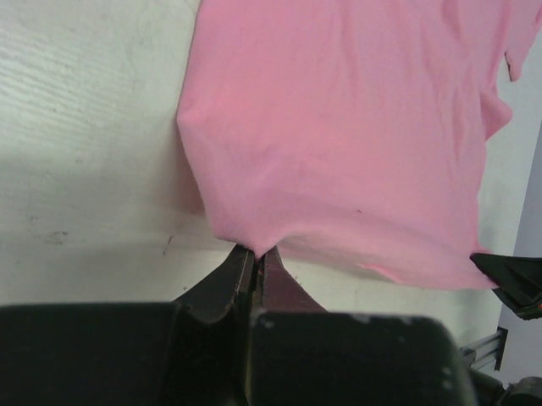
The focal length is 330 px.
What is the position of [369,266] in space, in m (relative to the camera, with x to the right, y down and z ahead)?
(0.087, 0.052, 0.289)

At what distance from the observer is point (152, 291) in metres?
0.174

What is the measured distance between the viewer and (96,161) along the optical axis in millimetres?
147

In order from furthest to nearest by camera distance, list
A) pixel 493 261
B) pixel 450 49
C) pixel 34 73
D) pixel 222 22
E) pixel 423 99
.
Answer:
pixel 493 261 → pixel 450 49 → pixel 423 99 → pixel 222 22 → pixel 34 73

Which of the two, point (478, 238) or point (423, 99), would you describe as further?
point (478, 238)

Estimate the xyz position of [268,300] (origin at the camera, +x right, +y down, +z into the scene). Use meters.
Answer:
(0.000, 0.022, 0.079)

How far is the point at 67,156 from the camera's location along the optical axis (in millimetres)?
139

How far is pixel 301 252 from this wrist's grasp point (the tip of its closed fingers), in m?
0.092

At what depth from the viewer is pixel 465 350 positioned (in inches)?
21.73

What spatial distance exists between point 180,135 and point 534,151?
2.662 ft

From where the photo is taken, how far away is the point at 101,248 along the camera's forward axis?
0.504 ft

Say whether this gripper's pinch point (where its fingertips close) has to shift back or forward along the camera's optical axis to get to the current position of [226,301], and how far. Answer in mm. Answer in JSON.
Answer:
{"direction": "back", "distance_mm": 71}

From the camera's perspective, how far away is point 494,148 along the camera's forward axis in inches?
19.58

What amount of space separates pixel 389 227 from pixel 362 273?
4.9cm

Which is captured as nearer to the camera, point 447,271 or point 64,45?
point 64,45

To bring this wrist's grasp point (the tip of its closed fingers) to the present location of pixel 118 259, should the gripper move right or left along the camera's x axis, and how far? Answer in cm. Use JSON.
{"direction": "left", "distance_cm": 6.8}

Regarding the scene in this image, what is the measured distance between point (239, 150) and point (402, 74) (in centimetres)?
19.2

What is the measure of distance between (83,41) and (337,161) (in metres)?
0.176

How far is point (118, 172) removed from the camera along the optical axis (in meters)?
0.154

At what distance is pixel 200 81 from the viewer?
0.171 meters

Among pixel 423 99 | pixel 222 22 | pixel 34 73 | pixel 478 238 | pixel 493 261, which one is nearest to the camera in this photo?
pixel 34 73

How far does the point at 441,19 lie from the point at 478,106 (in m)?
0.139

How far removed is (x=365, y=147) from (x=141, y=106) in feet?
0.596

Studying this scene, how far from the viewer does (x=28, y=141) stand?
130 millimetres

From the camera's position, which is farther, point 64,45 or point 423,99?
point 423,99

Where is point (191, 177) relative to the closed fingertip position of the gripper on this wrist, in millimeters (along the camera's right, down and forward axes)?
(-37, -33, 30)

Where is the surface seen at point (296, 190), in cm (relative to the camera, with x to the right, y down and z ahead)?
(1.8, -1.1, 22.3)
